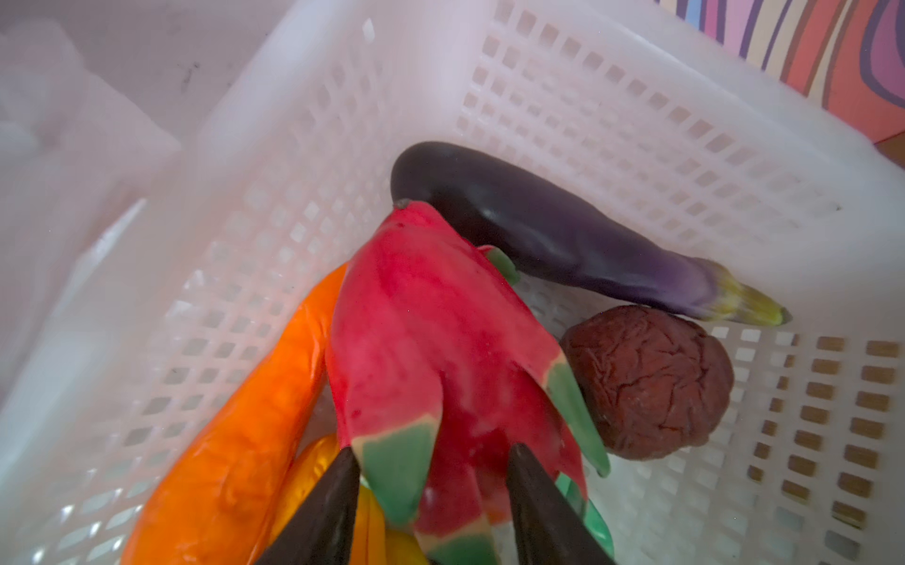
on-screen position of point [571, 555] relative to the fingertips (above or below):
below
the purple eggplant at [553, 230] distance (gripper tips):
10.4 cm
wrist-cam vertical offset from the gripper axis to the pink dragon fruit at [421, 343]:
up: 3.2 cm
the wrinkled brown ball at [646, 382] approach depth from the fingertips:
4.0 cm
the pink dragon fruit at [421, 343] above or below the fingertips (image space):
above
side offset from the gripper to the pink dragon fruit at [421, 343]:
left: 0.3 cm
